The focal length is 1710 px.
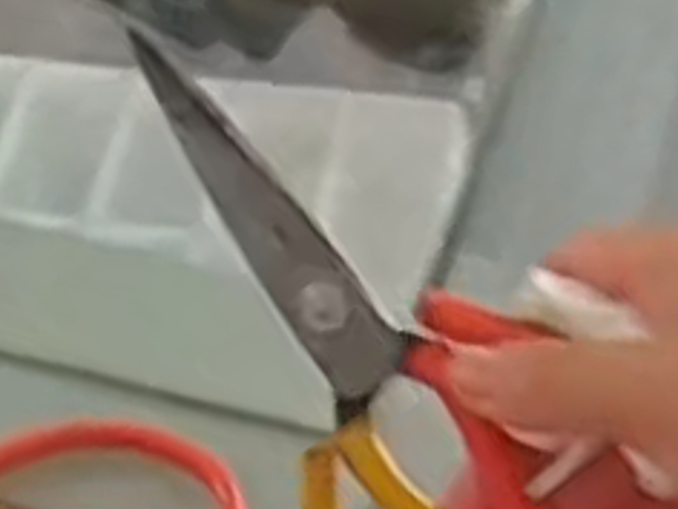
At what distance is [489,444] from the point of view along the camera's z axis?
0.38 m

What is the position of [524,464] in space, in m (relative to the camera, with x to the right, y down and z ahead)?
(0.041, 0.047, 0.380)

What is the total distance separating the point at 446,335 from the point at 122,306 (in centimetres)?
17.0

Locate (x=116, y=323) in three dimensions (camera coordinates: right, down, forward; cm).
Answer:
(-6.6, 2.1, 52.5)

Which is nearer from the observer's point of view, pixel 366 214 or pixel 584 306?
pixel 584 306

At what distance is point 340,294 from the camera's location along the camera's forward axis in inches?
15.71

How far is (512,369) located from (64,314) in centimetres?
20.2

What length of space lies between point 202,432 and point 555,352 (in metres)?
0.18

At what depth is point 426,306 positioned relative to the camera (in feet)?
1.27

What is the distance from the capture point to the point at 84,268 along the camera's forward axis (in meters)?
0.54

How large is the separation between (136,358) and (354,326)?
14.0 centimetres

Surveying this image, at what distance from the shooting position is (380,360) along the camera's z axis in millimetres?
393

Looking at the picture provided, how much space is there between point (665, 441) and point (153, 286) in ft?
0.75

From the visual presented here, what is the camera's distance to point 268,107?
0.74 metres

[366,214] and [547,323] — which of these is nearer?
[547,323]

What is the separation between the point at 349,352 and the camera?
15.60 inches

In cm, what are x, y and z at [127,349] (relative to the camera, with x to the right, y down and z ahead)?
(-6.3, 2.9, 52.1)

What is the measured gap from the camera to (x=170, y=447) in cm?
49.3

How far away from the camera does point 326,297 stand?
400mm

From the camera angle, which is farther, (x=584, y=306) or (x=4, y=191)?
(x=4, y=191)
